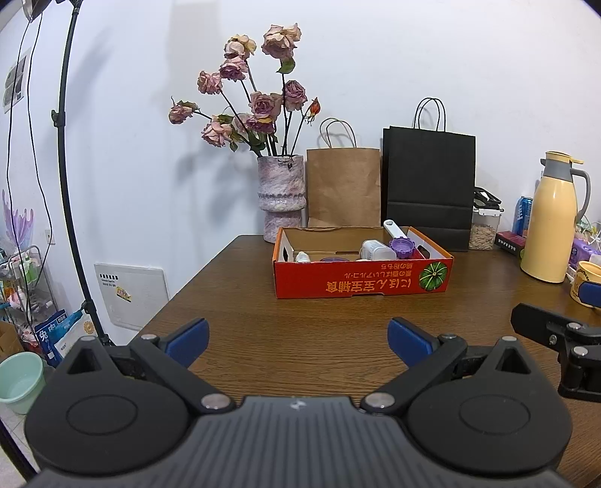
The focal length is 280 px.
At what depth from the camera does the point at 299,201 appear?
74.2cm

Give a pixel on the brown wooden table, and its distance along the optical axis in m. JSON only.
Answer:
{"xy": [301, 338], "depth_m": 0.378}

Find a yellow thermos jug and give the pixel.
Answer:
(550, 222)

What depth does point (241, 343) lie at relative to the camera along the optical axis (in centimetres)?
36.7

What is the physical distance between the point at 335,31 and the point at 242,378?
89.7 centimetres

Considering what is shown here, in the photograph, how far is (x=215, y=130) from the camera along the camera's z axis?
0.58 m

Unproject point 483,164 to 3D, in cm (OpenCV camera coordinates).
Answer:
(58.4, -27.4, 71.8)

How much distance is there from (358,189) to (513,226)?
0.59 meters

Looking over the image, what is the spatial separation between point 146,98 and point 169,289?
0.74m

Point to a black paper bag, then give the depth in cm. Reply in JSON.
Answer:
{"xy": [428, 188], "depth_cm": 67.0}

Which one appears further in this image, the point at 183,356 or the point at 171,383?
the point at 183,356

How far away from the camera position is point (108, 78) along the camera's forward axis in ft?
2.50

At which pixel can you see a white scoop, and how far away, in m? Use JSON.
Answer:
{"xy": [394, 228], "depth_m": 0.638}

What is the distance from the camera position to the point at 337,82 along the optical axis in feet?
2.32

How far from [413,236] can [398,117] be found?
14.27 inches

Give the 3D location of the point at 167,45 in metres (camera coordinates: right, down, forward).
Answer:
(-0.461, -0.718, 0.707)

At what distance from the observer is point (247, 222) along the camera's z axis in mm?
890

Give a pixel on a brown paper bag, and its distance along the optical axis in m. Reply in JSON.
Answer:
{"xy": [344, 186], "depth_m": 0.745}

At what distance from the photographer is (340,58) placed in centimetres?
67.8

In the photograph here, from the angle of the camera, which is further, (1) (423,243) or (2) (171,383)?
(1) (423,243)

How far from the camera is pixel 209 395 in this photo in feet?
0.20

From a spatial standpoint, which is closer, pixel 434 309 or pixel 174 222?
pixel 434 309

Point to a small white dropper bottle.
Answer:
(301,257)
